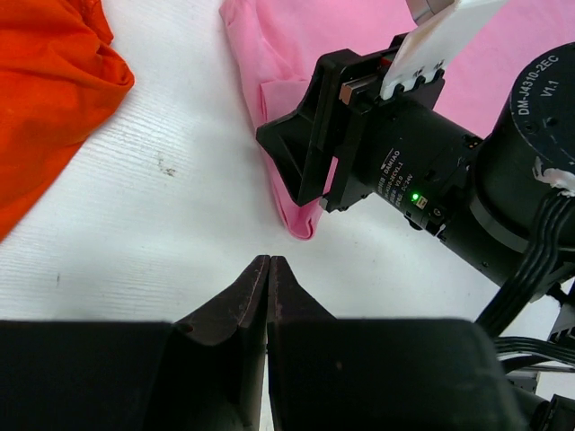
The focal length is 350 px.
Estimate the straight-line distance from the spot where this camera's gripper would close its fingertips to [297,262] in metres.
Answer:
0.211

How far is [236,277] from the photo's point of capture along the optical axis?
32.9 centimetres

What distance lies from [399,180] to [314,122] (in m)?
0.054

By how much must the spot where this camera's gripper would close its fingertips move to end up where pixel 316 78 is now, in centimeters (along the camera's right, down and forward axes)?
(2.2, -8.9, 2.8)

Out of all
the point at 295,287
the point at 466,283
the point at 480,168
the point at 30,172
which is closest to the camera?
the point at 295,287

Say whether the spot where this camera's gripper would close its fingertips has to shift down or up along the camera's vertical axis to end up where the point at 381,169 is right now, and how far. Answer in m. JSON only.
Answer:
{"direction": "up", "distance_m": 0.044}

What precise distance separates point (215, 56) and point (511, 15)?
1.419 ft

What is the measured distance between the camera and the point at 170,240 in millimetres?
298

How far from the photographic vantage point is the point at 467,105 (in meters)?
0.452

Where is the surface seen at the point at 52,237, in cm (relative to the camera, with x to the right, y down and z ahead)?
(-17.3, 1.2, 25.9)

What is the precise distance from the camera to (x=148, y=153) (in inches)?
11.17

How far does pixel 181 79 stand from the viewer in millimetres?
290

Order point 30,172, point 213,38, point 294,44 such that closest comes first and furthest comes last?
point 30,172 < point 213,38 < point 294,44

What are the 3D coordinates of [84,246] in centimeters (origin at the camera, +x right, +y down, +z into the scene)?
(-15.4, 2.0, 26.9)

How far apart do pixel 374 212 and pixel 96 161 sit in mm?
281

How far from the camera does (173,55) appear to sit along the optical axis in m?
0.285

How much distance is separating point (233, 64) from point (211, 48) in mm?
22

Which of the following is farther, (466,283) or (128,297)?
(466,283)

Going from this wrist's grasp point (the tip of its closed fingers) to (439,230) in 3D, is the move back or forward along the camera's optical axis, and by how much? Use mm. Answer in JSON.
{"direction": "forward", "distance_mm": 25}

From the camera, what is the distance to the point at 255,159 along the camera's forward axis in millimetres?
325

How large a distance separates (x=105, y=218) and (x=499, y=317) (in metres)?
0.267

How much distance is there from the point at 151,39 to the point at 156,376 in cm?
30.7

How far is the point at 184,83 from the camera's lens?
29.1 cm

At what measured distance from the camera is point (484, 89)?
0.465 meters

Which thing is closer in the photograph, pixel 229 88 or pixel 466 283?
pixel 229 88

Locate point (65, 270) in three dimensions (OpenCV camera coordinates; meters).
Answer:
(-0.167, 0.038, 0.265)

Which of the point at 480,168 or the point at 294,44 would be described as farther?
the point at 294,44
